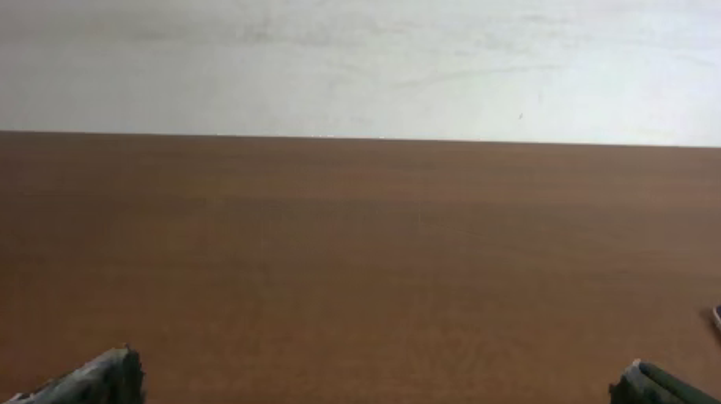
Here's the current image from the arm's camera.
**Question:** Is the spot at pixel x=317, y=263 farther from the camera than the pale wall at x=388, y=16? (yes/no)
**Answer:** No.

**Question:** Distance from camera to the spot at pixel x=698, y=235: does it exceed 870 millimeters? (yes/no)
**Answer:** No.

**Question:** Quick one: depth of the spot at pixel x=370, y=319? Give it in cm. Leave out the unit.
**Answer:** 34.9

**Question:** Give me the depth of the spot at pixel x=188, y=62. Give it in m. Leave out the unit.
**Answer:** 0.597

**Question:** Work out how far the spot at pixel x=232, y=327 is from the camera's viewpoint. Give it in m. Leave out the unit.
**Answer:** 0.345

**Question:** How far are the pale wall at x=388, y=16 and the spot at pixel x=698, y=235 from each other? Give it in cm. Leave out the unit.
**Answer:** 37.3

